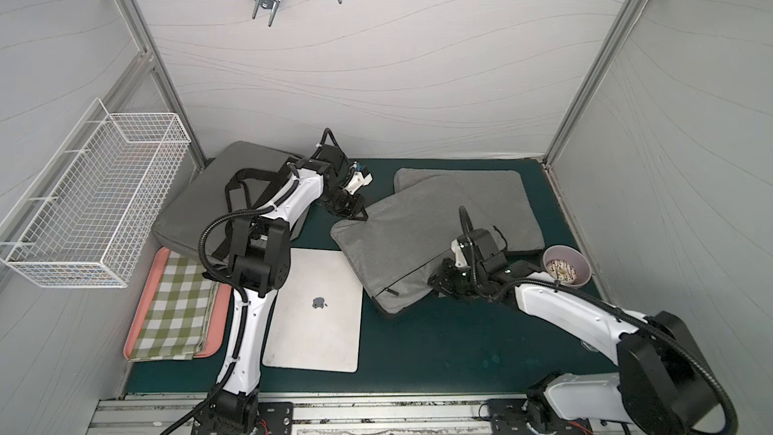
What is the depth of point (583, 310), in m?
0.520
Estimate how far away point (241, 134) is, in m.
1.165
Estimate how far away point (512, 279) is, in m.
0.631
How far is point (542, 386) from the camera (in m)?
0.663
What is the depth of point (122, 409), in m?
0.779
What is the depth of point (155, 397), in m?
0.803
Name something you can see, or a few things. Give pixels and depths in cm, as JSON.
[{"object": "white wire basket", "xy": [88, 218], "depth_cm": 69.7}]
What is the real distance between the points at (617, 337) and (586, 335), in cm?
5.6
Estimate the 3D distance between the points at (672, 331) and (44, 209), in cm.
93.8
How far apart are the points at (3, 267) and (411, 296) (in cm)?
72.6
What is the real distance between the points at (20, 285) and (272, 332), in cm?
47.1
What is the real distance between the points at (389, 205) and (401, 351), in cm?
37.5
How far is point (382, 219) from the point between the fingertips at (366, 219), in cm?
4.4
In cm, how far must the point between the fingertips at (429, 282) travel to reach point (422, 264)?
4.5
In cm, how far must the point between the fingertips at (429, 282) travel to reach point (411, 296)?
6.3
